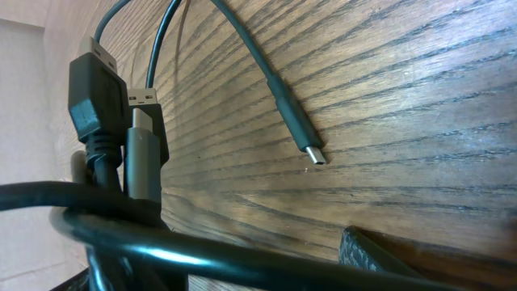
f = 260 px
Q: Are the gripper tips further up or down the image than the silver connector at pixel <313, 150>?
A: Down.
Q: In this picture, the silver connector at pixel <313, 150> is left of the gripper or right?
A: Right.
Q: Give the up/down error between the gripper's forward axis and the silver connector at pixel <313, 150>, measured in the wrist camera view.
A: 1.0 inches up.
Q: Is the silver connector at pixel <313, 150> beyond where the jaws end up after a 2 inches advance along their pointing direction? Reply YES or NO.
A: NO.
